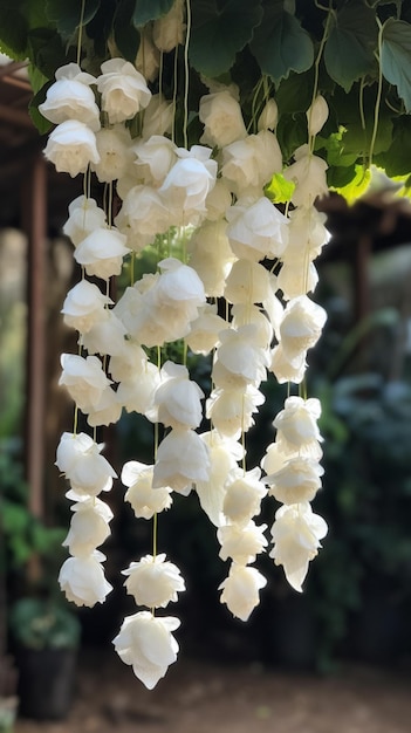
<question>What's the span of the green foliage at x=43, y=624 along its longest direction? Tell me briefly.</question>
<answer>It's 0.27 meters long.</answer>
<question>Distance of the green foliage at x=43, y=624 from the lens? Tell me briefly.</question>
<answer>It's about 4.98 meters away.</answer>
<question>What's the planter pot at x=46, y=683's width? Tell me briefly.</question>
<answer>About 0.27 meters across.</answer>
